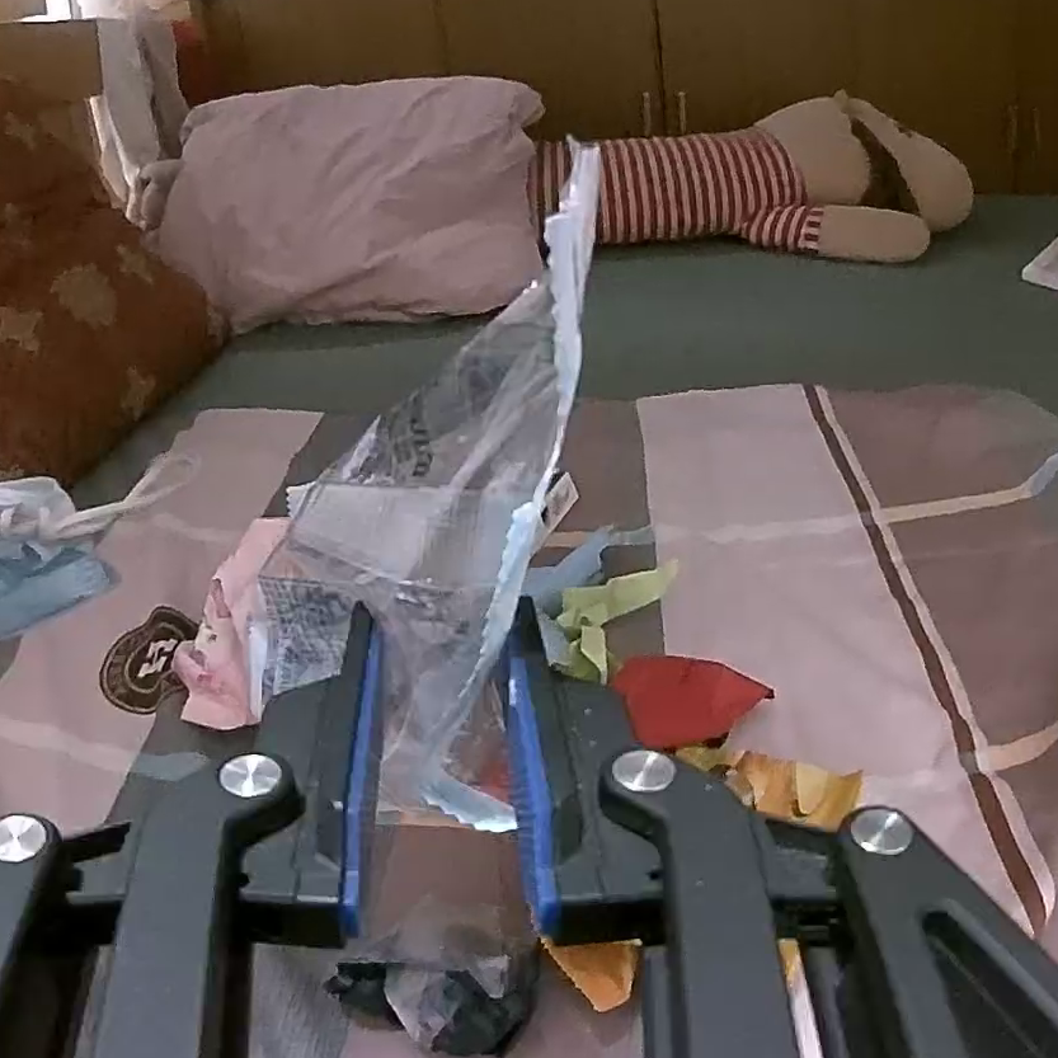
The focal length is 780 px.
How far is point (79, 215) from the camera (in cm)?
73.6
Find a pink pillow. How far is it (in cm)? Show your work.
Location: (315, 201)
Opposite edges: (163, 215), (527, 191)
Apparent span = sqrt((527 - 163)^2 + (215 - 191)^2) = 365 px
Actual span: about 47.1 cm
Distance = focal length * actual span / apparent span = 780 * 47.1 / 365 = 100.7 cm
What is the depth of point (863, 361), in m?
0.664
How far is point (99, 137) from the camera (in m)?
1.041
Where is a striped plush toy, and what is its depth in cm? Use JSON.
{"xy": [823, 178], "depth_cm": 96.3}
